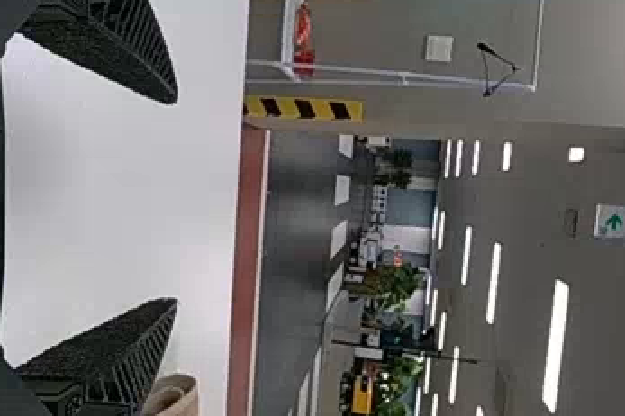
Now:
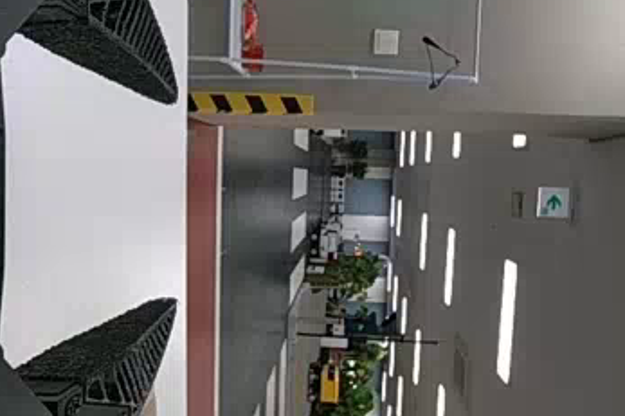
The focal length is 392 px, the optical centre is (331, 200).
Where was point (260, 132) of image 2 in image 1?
[306, 137]
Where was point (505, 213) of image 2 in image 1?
[557, 231]
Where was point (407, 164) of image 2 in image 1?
[453, 176]
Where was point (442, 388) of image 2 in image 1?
[480, 410]
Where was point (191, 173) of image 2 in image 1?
[238, 175]
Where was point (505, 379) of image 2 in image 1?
[551, 407]
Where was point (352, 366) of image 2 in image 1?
[385, 379]
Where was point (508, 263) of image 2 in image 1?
[559, 285]
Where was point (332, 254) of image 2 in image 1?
[371, 264]
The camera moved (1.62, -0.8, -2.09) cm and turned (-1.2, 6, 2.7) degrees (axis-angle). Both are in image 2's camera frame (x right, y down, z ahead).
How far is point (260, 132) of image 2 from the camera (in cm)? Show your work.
Same point in image 1: (306, 137)
Lens distortion: small
Without the rotation = (306, 137) rotated by (1.2, -6, -2.7) degrees = (261, 130)
Parallax in y = 130 - 132 = -2 px, too small to triangulate
Estimated depth ~ 433.1 cm
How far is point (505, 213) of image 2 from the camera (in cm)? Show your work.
Same point in image 1: (557, 231)
Lens distortion: small
Without the rotation = (557, 231) rotated by (1.2, -6, -2.7) degrees = (506, 212)
Parallax in x = 506 - 505 = 1 px, too small to triangulate
Estimated depth ~ 423.3 cm
